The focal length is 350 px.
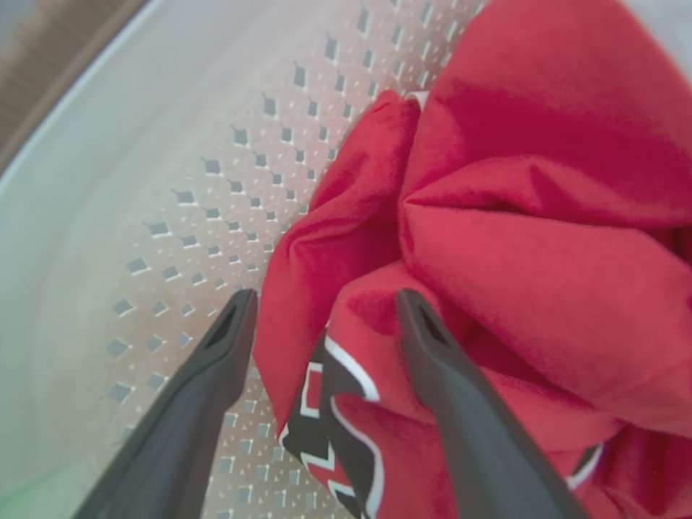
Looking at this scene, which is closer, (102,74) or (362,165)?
(102,74)

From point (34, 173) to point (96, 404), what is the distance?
0.074m

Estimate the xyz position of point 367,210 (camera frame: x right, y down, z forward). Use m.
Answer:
(0.009, -0.020, 0.147)

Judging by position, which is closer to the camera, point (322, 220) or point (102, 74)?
point (102, 74)

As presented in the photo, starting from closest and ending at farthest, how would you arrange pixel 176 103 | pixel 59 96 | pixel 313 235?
pixel 59 96 < pixel 176 103 < pixel 313 235

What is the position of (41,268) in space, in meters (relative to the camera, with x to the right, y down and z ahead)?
(-0.093, 0.003, 0.101)

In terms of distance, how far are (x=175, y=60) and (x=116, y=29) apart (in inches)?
0.72

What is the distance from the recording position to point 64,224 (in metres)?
0.104

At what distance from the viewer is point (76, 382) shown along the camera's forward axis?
10.6 cm

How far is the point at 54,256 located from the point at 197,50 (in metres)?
0.078

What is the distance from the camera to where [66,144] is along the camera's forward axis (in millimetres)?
94

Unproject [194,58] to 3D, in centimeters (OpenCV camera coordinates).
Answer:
(-4.7, -6.2, 10.7)

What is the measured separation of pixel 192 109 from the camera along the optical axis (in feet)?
0.384

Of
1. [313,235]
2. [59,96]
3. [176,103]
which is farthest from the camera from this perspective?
[313,235]

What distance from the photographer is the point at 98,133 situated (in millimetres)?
99

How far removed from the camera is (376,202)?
0.479ft

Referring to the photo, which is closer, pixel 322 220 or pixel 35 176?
pixel 35 176

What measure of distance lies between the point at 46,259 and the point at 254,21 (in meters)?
0.100

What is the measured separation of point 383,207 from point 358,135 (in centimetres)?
3.3

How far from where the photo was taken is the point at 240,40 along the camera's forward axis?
114 mm

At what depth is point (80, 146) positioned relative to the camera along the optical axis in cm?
9.7

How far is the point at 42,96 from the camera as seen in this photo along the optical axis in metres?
0.083

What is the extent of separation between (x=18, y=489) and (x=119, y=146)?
10.1 cm
